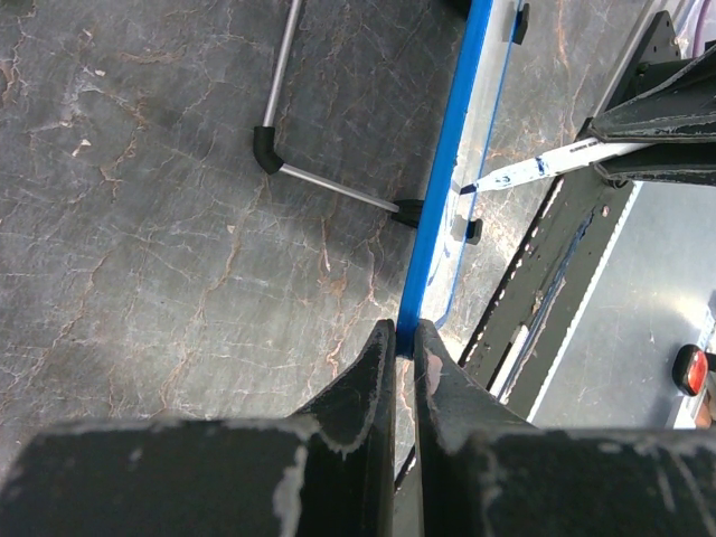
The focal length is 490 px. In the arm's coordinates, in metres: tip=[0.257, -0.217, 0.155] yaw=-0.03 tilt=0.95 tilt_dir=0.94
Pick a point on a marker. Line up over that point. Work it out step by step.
Marker: pixel (576, 156)
Going straight down, the gripper lands at: (237, 274)
Error right in the picture ≈ 0.076 m
Error up in the picture ≈ 0.056 m
Picture right, in the arm's axes = (cos(yaw), sin(yaw)) = (cos(-0.03), sin(-0.03)) = (1.000, -0.030)
Picture up, in the arm's axes = (-sin(yaw), cos(yaw)) = (0.030, 1.000)
Move = error right × picture right + error up × picture up = 0.076 × (1.000, -0.030) + 0.056 × (0.030, 1.000) = (0.078, 0.054) m
Goal = tip + move = (0.257, -0.217) + (0.078, 0.054) = (0.335, -0.163) m
Length of the move = √(0.078² + 0.054²) = 0.095 m
Lined up before the move (within 0.02 m)? 0.095 ≥ 0.02, so no
